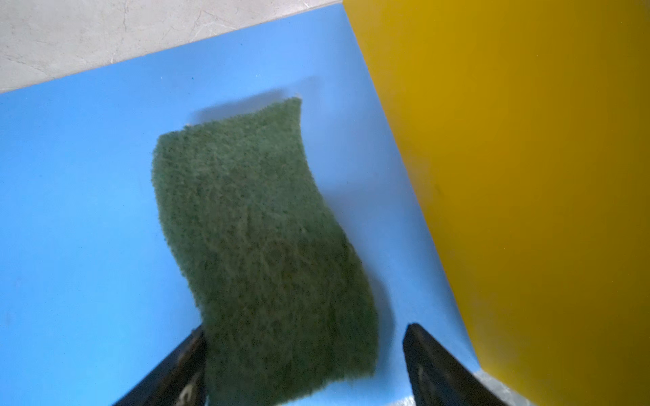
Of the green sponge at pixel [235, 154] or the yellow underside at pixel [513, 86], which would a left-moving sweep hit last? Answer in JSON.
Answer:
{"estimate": "the green sponge"}
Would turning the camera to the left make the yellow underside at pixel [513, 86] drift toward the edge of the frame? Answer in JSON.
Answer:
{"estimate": "yes"}
